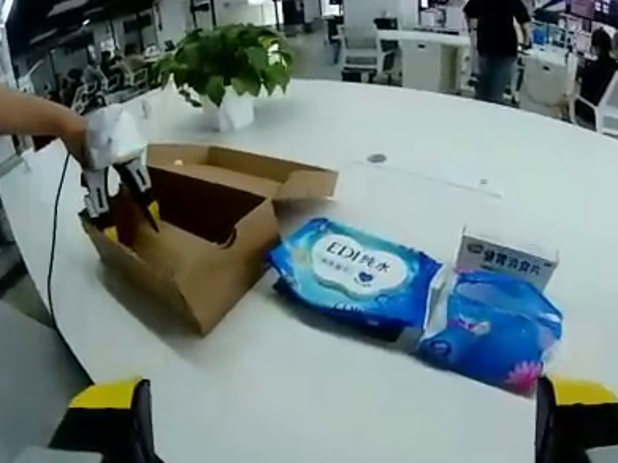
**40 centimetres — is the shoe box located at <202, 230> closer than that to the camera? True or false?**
false

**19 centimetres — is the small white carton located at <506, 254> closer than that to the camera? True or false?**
false

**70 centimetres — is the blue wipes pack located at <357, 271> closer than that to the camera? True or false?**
true

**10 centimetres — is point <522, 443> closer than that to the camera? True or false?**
false

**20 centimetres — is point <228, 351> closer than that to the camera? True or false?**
false

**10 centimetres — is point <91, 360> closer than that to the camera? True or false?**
false

